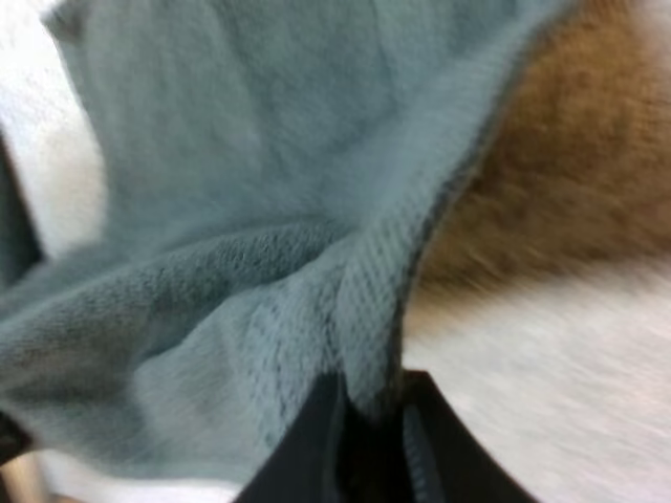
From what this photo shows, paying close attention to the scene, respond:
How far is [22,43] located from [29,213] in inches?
4.79

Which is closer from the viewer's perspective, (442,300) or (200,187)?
(442,300)

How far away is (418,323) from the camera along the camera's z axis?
24.1 centimetres

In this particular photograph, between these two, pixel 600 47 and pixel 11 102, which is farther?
pixel 11 102

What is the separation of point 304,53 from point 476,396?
0.141 m

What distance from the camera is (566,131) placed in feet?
0.608

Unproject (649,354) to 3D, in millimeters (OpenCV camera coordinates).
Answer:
(88, 27, 185)

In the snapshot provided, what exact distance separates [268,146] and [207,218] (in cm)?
5.7

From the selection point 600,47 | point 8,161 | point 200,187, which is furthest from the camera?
point 8,161

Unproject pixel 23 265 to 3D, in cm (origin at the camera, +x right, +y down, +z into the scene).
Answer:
(-22.9, 0.3, 46.1)

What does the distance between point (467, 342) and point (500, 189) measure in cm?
5.8

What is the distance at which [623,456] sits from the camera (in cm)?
19.8

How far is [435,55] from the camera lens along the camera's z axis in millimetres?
198

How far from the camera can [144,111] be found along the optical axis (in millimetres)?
321

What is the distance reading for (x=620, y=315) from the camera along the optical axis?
189 mm

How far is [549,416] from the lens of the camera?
213 millimetres

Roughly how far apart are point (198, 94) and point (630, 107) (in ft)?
0.610

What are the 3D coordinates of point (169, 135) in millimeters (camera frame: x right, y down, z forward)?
(-84, -61, 312)

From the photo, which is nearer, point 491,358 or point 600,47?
point 600,47

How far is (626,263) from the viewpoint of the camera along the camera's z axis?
0.183m

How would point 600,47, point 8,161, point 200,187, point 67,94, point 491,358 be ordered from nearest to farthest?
1. point 600,47
2. point 491,358
3. point 200,187
4. point 67,94
5. point 8,161

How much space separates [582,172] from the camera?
18.5cm

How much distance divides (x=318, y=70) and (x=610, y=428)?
0.156 m
